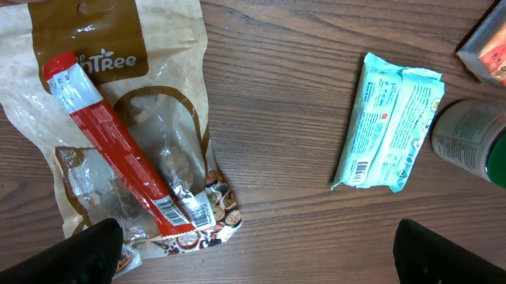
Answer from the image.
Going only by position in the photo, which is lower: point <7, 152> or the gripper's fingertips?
The gripper's fingertips.
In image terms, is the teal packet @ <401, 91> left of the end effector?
No.
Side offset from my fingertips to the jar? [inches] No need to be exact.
right 8
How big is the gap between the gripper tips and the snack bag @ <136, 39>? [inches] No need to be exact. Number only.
6
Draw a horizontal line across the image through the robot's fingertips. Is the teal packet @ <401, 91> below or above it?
Above.
